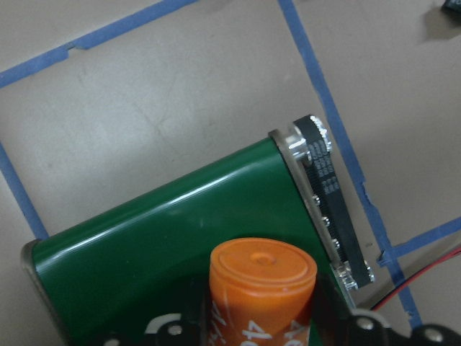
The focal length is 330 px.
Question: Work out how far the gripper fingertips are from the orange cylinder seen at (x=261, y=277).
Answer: roughly 3.6 cm

